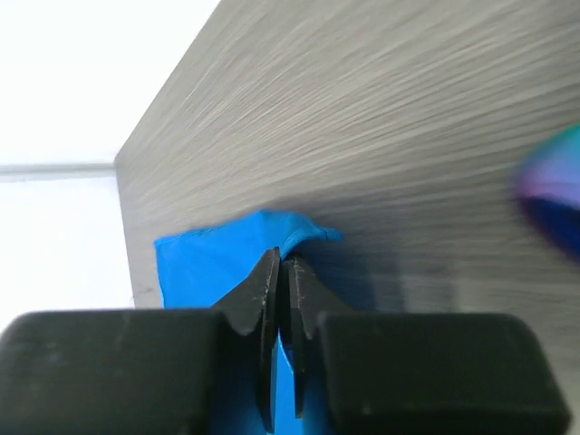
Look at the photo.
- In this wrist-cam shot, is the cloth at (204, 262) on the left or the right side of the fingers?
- left
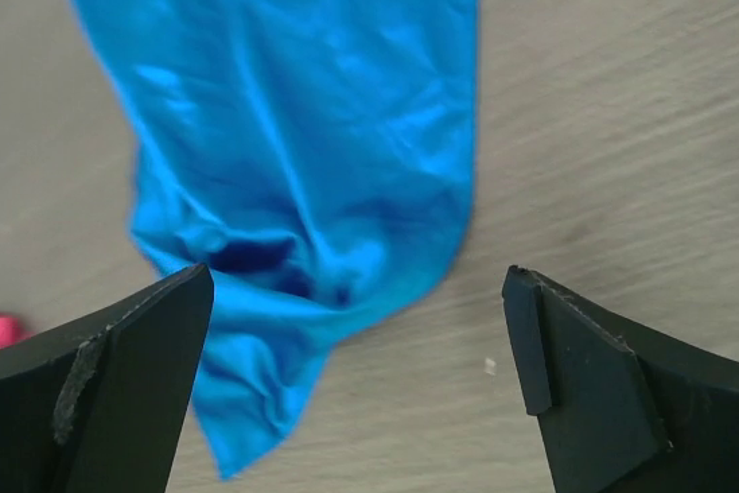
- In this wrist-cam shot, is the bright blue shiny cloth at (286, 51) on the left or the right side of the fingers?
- left
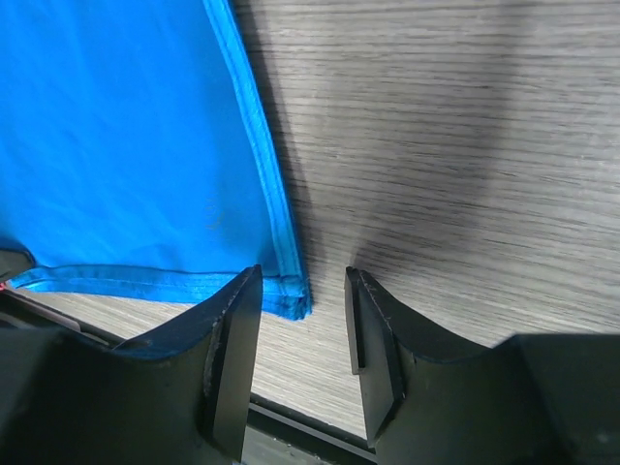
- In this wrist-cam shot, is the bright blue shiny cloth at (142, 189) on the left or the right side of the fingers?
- left
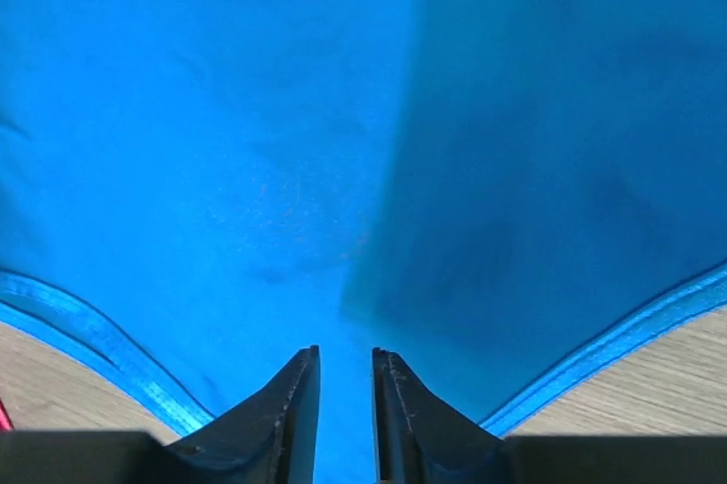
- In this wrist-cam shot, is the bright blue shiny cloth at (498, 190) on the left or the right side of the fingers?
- right
